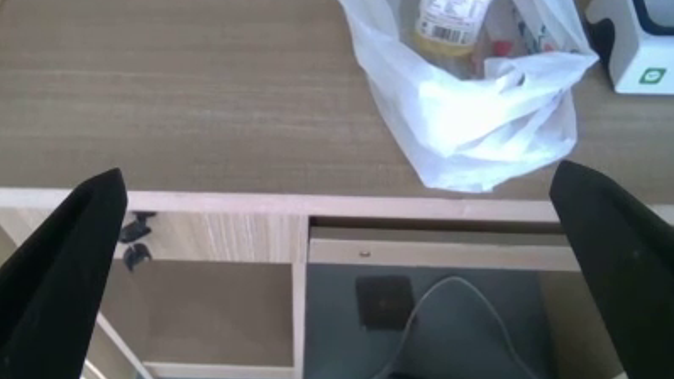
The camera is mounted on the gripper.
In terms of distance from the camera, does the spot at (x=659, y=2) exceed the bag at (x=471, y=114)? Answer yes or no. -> yes
